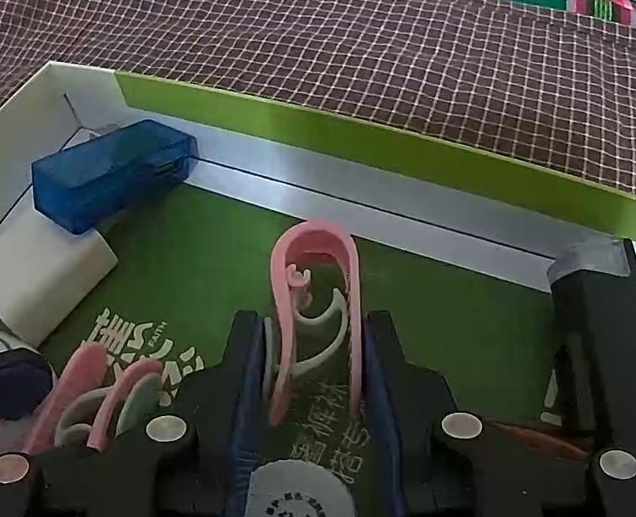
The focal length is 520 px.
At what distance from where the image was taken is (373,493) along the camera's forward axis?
0.375 feet

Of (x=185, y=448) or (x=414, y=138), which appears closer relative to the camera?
(x=185, y=448)

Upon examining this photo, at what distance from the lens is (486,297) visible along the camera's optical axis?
13.7cm

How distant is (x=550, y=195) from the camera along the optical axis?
0.121 m

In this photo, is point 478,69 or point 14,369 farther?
point 478,69

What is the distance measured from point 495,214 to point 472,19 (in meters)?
0.119

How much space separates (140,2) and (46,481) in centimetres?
23.6

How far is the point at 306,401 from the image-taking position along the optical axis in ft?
0.420

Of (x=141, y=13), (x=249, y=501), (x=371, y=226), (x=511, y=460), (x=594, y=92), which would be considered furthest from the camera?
(x=141, y=13)

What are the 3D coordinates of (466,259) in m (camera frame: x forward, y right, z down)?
(0.143, 0.042, 0.001)

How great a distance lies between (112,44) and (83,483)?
0.214m

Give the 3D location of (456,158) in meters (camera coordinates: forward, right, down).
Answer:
(0.125, 0.035, -0.025)

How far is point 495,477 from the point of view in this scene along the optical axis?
0.224 feet

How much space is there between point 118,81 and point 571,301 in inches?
5.91

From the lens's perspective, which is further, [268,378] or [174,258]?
[174,258]

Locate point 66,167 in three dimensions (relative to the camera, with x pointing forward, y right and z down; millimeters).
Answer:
(134, -72, -24)

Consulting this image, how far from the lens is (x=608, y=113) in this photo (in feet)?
0.563

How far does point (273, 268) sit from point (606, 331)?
7.8cm

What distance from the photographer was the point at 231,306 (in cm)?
14.4

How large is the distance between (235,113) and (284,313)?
0.205ft

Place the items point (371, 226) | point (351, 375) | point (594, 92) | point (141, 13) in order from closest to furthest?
1. point (351, 375)
2. point (371, 226)
3. point (594, 92)
4. point (141, 13)

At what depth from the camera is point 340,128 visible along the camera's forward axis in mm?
134

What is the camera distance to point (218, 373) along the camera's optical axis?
0.096 metres
